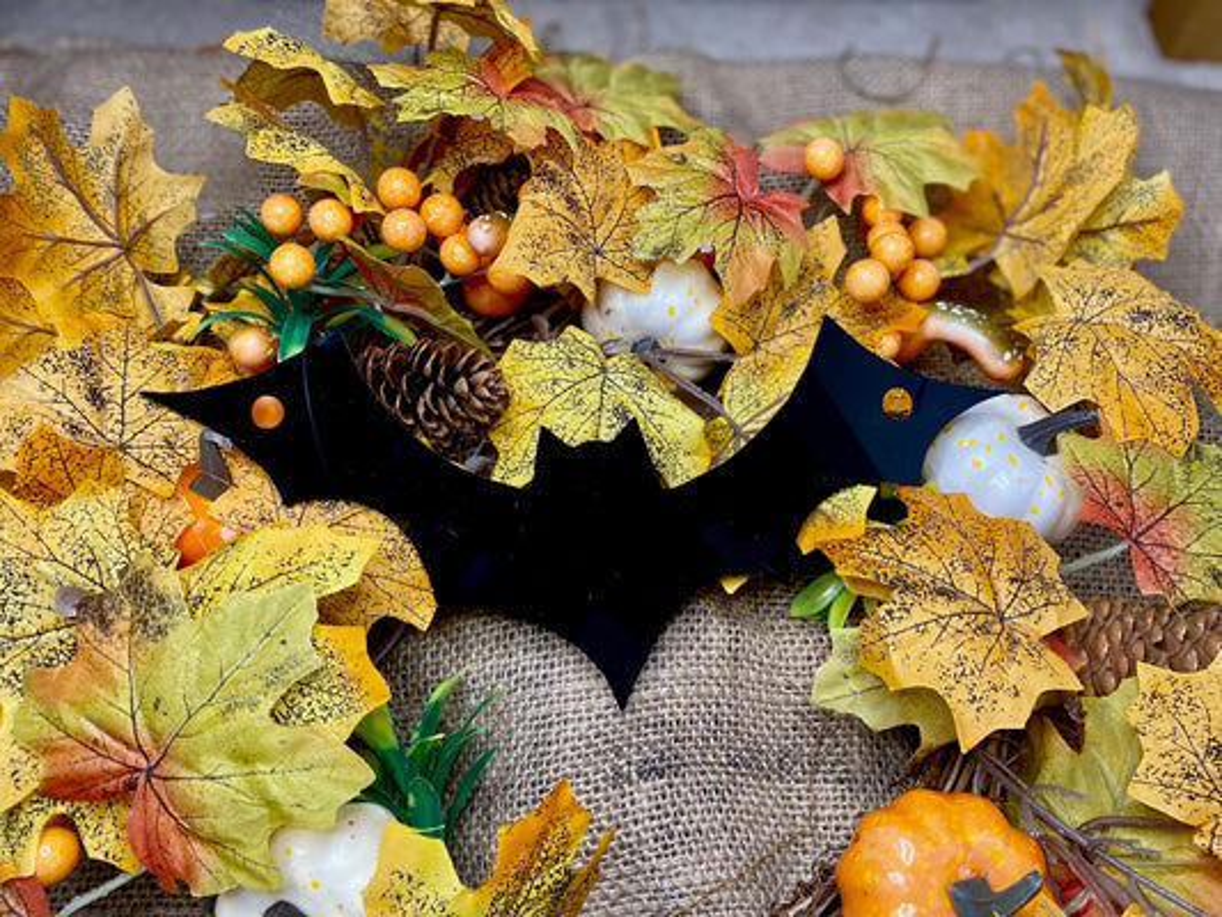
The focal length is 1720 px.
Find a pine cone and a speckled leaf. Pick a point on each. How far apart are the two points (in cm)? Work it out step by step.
Pine cone: at (439, 390), depth ≈ 47.7 cm
Speckled leaf: at (191, 737), depth ≈ 41.6 cm
Difference in the image plane ≈ 10.2 cm
Depth difference = 47.7 − 41.6 = 6.1 cm
Distance = √(difference in the image plane² + depth difference²) = √(10.2² + 6.1²) = 11.9 cm
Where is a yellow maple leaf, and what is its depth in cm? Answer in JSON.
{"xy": [961, 610], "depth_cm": 45.9}
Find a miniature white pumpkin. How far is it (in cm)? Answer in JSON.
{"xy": [1005, 466], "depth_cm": 48.4}
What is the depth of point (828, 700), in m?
0.468
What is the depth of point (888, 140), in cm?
53.3
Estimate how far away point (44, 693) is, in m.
0.417
